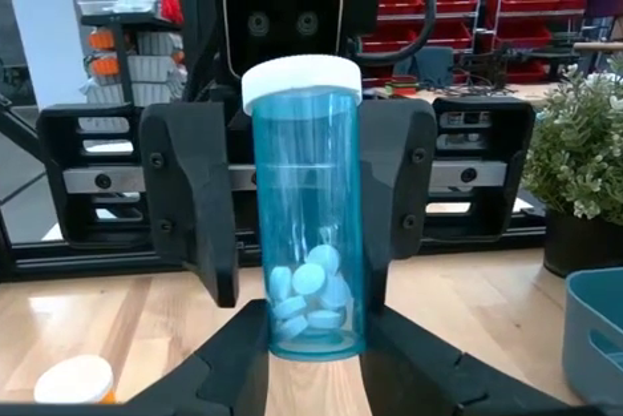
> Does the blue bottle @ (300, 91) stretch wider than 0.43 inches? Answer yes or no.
Yes.
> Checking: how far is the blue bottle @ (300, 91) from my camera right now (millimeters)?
Approx. 90 millimeters.
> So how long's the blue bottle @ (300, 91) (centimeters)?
Approx. 6.4 centimeters.
